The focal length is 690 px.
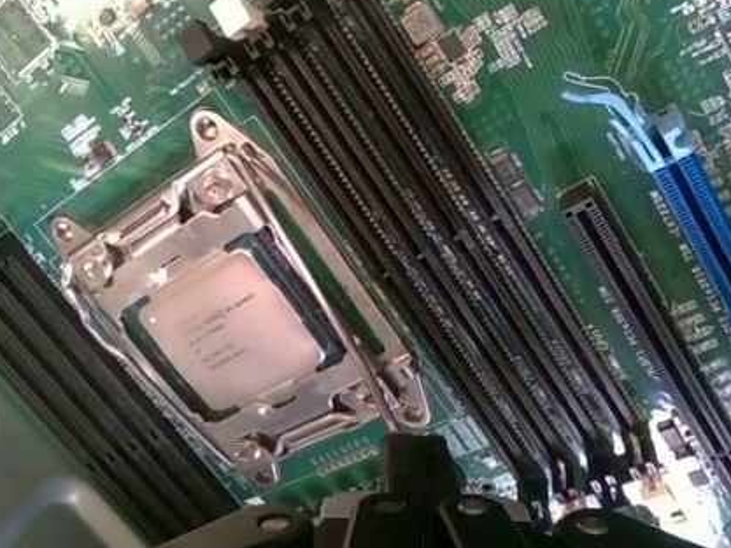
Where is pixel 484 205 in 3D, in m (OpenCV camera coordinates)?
(0.027, -0.016, 0.157)

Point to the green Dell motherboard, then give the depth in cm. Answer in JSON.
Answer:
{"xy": [533, 42], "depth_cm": 14.5}

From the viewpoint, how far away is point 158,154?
0.572 feet

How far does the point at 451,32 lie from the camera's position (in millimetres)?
147

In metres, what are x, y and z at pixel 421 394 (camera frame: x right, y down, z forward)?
(0.015, 0.033, 0.188)

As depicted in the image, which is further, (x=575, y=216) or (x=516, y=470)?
(x=516, y=470)

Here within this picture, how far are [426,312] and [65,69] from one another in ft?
0.357

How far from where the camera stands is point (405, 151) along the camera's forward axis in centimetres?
15.5

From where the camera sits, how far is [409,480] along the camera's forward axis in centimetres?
12.4

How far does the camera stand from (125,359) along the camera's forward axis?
20.1 cm

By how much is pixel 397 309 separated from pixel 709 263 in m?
0.071

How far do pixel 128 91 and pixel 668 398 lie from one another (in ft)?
0.508

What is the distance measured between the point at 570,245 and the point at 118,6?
4.74 inches

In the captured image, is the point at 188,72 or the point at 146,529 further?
the point at 146,529

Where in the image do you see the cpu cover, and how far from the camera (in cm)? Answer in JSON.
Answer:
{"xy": [321, 265], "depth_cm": 17.6}

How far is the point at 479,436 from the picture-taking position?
192 millimetres

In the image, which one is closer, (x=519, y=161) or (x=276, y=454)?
(x=519, y=161)

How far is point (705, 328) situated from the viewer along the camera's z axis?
165mm

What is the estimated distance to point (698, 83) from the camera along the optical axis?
0.142 metres
